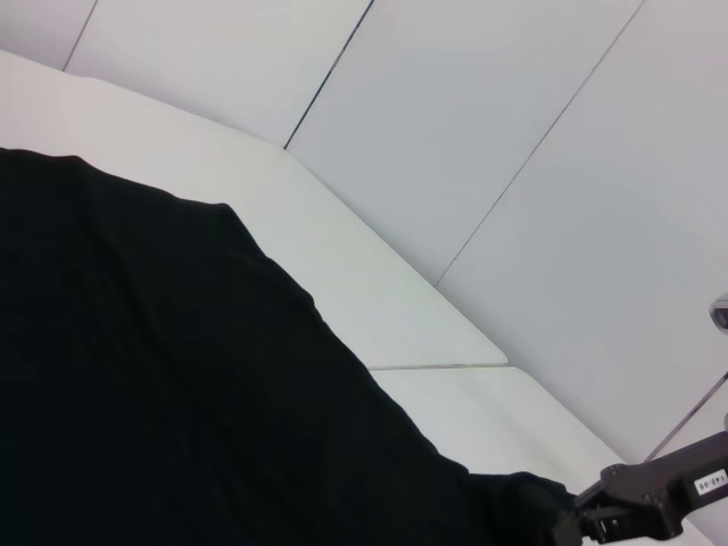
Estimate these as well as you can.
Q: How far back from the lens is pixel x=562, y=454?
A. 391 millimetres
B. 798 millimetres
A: B
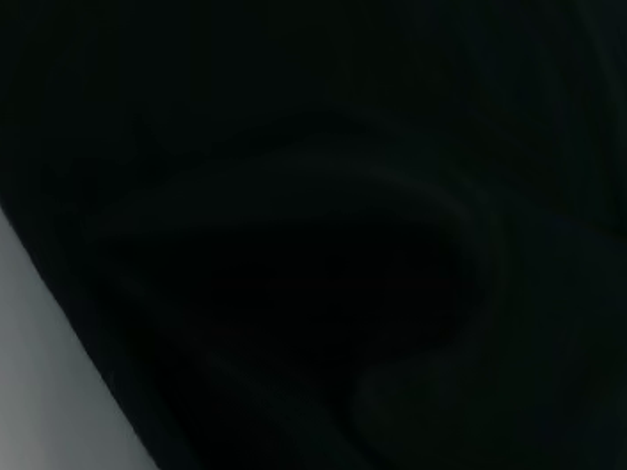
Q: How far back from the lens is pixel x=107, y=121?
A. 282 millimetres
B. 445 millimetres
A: A
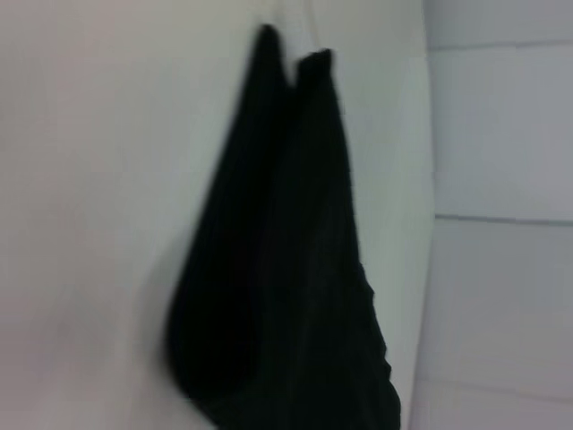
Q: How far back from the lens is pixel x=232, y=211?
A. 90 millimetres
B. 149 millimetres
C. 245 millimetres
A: C
